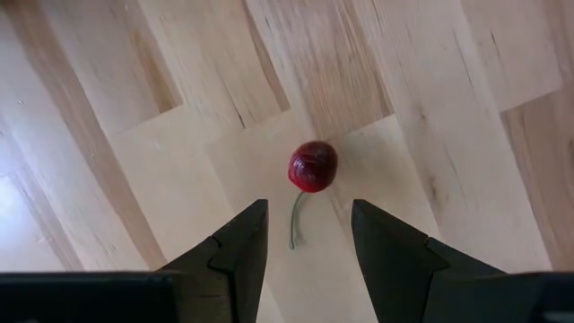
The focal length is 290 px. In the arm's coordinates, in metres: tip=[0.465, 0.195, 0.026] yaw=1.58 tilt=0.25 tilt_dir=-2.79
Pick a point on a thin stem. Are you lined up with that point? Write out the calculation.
Thin stem: pixel (293, 211)
Spot straight below the gripper: (315, 194)
Gap right in the image ≈ -0.010 m
Gap up in the image ≈ -0.009 m
Image right, in the arm's axes = (cos(yaw), sin(yaw)) = (cos(1.58), sin(1.58)) = (-0.009, 1.000)
Image up, in the arm's axes = (-sin(yaw), cos(yaw)) = (-1.000, -0.009)
Move = gap right × image right + gap up × image up = -0.010 × (-0.009, 1.000) + (-0.009) × (-1.000, -0.009) = (0.009, -0.010) m
New position = tip + move = (0.465, 0.195) + (0.009, -0.010) = (0.474, 0.185) m
Length of the move = √(0.009² + (-0.010)²) = 0.013 m
Lined up (within 0.02 m)? 0.013 < 0.02, so yes
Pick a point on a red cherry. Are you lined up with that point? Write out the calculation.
Red cherry: pixel (314, 160)
Spot straight below the gripper: (315, 194)
Gap right in the image ≈ 0.000 m
Gap up in the image ≈ 0.019 m
Image right, in the arm's axes = (cos(yaw), sin(yaw)) = (cos(1.58), sin(1.58)) = (-0.009, 1.000)
Image up, in the arm's axes = (-sin(yaw), cos(yaw)) = (-1.000, -0.009)
Move = gap right × image right + gap up × image up = 0.000 × (-0.009, 1.000) + 0.019 × (-1.000, -0.009) = (-0.019, 0.000) m
New position = tip + move = (0.465, 0.195) + (-0.019, 0.000) = (0.446, 0.195) m
Length of the move = √((-0.019)² + 0.000²) = 0.019 m
Lined up (within 0.02 m)? 0.019 < 0.02, so yes
